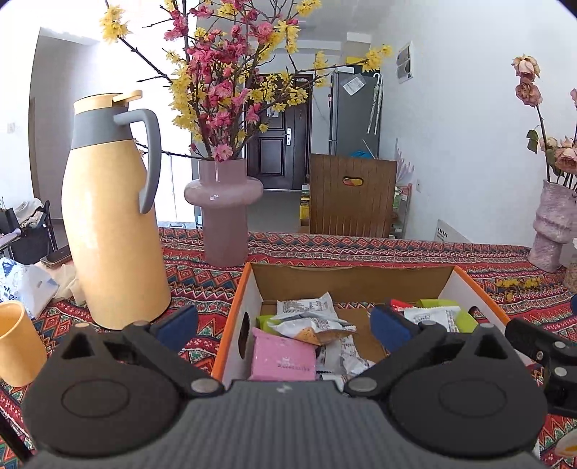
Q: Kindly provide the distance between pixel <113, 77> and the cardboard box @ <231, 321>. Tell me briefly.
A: The segment joining pixel <113, 77> and the cardboard box @ <231, 321> has a length of 340.4 cm.
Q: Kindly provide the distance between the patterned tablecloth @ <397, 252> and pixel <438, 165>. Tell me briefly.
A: The segment joining the patterned tablecloth @ <397, 252> and pixel <438, 165> has a length of 123.2 cm.
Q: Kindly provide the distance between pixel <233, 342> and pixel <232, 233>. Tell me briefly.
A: The segment joining pixel <233, 342> and pixel <232, 233> has a length of 28.8 cm.
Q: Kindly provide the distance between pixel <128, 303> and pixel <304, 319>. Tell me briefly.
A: The segment joining pixel <128, 303> and pixel <304, 319> has a length of 23.3 cm.
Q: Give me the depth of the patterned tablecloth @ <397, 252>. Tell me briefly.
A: The camera sees the patterned tablecloth @ <397, 252> at a depth of 59.1 cm.
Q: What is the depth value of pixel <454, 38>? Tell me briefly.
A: The distance between the lens and pixel <454, 38> is 98.1 cm.
